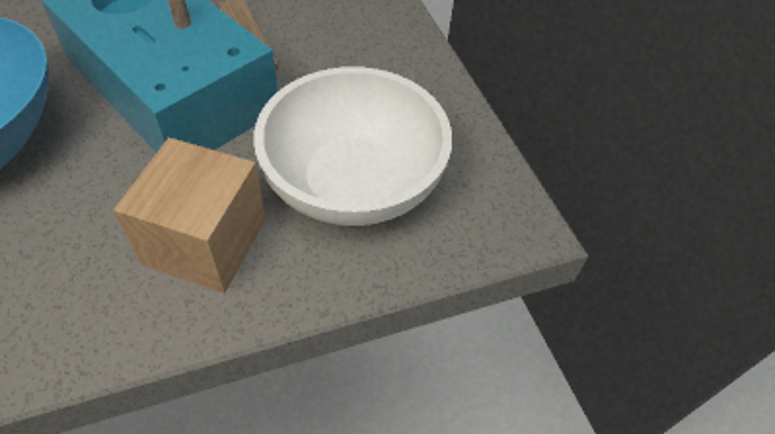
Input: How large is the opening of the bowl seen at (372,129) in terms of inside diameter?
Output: 9.5 centimetres.
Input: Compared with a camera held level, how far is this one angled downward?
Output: 54°.
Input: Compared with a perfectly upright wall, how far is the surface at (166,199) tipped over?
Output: 90°.
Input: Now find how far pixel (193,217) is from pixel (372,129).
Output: 13.2 centimetres.
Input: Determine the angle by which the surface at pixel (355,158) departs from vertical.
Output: 90°.
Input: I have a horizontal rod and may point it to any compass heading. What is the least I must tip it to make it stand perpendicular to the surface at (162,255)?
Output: 0°.
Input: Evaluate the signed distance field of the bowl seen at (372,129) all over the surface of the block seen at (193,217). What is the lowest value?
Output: 0.4 centimetres.
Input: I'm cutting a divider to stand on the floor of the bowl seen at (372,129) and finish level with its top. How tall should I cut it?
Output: 3.4 centimetres.
